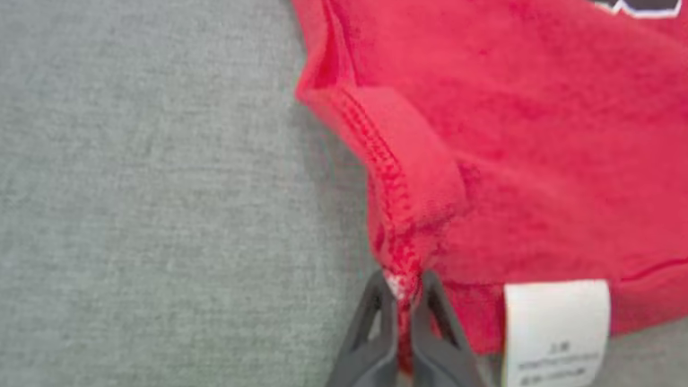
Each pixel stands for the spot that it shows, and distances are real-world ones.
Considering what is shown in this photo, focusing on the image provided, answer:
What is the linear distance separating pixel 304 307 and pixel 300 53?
8.4 centimetres

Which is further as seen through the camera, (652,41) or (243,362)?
(652,41)

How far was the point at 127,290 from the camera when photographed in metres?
0.11

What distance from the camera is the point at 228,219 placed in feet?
0.38

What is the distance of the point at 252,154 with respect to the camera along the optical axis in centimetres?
12.5

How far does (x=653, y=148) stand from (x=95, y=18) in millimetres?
186

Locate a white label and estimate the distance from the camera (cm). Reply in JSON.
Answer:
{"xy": [556, 341], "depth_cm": 9.8}

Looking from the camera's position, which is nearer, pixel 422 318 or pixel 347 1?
pixel 422 318

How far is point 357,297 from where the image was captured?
0.355 feet

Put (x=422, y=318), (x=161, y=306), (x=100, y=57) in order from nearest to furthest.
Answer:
(x=422, y=318) < (x=161, y=306) < (x=100, y=57)

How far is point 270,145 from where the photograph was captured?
12.7cm

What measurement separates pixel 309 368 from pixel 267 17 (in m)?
0.12

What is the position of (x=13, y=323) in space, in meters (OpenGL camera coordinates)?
(-0.073, -0.029, -0.102)

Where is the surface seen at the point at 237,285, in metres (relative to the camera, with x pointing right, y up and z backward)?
(-0.026, -0.022, -0.108)

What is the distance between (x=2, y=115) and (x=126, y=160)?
3.7 centimetres

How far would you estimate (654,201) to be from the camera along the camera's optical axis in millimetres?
128

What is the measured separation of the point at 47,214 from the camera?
0.368 ft

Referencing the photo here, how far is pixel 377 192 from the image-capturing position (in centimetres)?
10.3
